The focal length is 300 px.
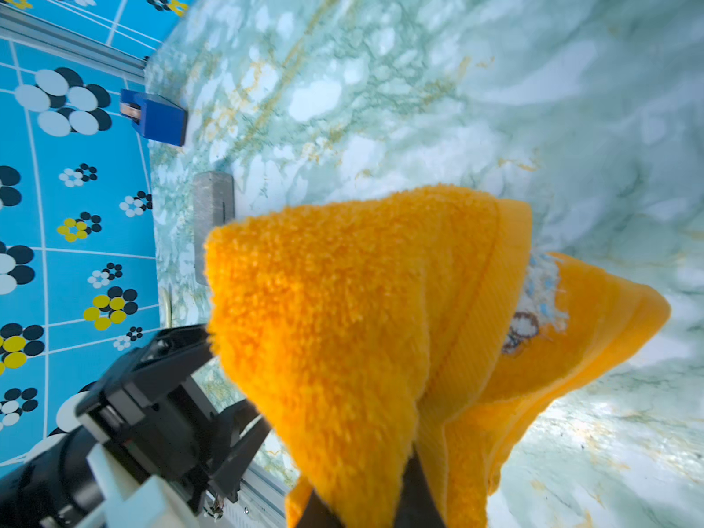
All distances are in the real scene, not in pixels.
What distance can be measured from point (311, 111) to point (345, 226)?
0.302m

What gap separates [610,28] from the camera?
0.559ft

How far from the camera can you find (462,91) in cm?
22.4

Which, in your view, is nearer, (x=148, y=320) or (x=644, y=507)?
(x=644, y=507)

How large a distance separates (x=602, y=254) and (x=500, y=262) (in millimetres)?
156

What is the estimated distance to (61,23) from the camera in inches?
23.21

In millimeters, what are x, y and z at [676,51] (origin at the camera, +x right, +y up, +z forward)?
(176, 108, 154)

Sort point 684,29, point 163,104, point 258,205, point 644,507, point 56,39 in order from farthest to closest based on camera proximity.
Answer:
point 56,39, point 163,104, point 258,205, point 644,507, point 684,29

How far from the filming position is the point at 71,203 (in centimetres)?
62.8

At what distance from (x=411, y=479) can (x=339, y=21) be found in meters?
0.359

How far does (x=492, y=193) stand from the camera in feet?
0.707

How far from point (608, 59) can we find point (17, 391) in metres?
0.957

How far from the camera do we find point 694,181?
154mm

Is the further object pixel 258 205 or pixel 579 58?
pixel 258 205

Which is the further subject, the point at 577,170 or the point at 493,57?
the point at 493,57

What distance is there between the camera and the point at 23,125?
0.575 meters

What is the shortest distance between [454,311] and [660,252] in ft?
0.577

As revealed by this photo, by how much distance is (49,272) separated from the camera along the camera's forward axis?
0.607 m

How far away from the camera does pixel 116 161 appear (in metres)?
0.679

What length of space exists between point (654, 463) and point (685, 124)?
7.11 inches

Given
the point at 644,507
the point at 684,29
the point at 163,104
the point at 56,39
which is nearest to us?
the point at 684,29

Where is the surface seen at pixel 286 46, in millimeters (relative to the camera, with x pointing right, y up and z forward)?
(-77, 240, 345)

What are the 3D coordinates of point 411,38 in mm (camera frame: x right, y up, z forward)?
(51, 180, 248)
